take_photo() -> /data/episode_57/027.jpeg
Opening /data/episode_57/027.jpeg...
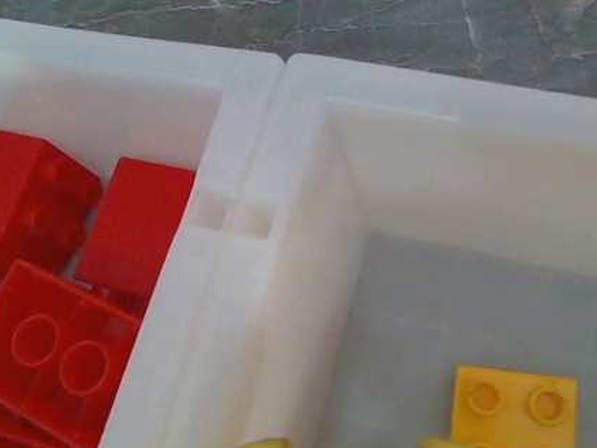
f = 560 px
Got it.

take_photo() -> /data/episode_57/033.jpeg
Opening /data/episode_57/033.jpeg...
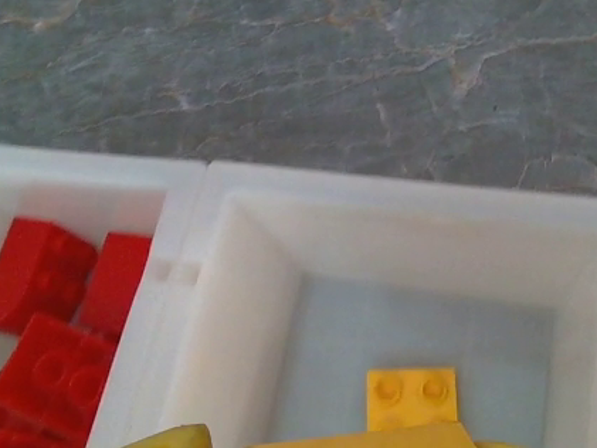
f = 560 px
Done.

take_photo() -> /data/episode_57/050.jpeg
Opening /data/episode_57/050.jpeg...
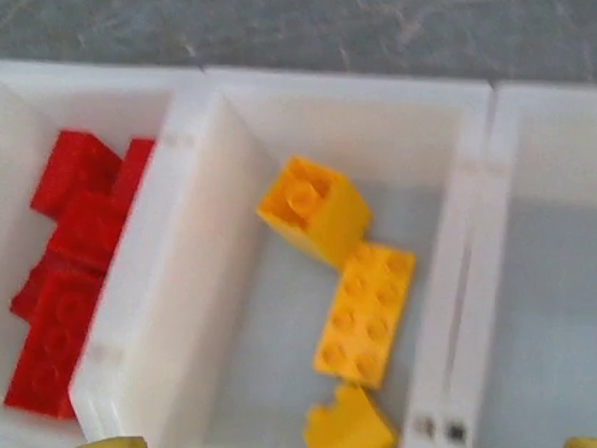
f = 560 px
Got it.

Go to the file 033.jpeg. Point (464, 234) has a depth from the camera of 14.5 cm.
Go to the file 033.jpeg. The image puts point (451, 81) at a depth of 24.8 cm.
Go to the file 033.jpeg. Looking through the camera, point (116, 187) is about 17.7 cm away.
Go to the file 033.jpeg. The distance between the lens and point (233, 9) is 30.2 cm.
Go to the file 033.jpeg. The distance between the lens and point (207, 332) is 15.7 cm.
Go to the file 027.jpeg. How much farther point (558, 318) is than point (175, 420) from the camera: 5.9 cm.
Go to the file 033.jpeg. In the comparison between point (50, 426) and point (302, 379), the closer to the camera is point (50, 426).
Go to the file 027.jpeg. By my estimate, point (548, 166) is 10.1 cm from the camera.
